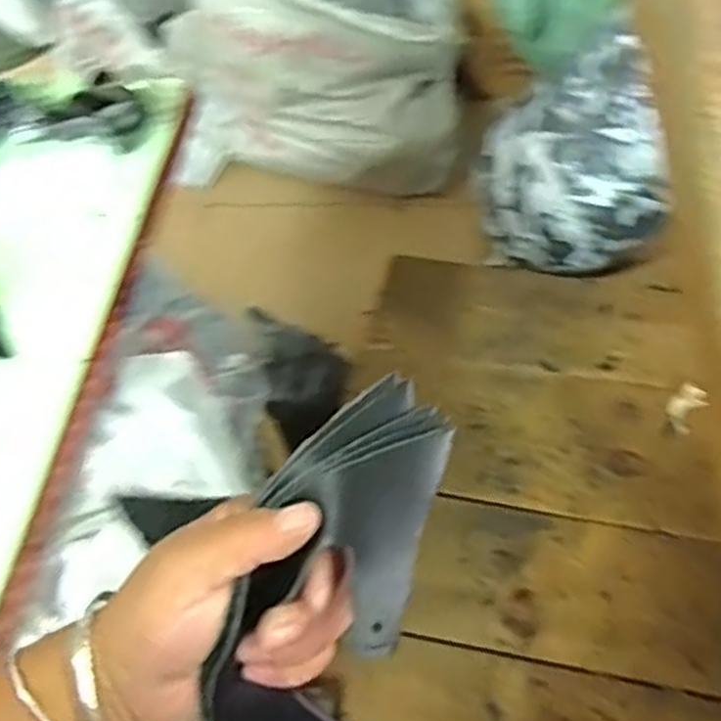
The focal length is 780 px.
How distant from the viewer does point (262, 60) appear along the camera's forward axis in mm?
1591

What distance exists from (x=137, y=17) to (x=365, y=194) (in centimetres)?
75.4

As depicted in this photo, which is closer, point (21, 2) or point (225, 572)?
point (225, 572)

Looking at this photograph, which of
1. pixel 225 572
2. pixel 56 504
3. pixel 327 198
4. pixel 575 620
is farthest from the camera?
pixel 327 198

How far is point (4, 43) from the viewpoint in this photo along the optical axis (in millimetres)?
2421

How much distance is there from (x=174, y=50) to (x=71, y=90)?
823mm

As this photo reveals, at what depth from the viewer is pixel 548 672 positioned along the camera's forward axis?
4.183 feet

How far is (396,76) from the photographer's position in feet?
5.572

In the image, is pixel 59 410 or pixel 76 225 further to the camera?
pixel 76 225

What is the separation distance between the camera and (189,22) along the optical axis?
1750 mm

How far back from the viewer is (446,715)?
50.12 inches

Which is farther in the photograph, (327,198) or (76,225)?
(327,198)

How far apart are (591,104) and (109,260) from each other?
37.54 inches

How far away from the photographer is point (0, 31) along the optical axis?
2.397m

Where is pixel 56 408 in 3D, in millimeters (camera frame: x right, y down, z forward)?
(-325, 47, 900)

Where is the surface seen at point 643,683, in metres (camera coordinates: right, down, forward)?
(0.458, 0.515, 1.274)

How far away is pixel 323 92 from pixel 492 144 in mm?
395

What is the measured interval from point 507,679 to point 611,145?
3.139 feet

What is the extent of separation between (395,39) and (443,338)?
0.652 meters

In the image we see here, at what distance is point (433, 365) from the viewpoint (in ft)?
5.208

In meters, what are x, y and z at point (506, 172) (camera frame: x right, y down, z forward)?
(0.320, -0.412, 1.641)

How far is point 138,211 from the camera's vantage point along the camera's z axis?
1.034m

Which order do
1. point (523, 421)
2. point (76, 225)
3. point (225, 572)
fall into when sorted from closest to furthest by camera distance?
1. point (225, 572)
2. point (76, 225)
3. point (523, 421)
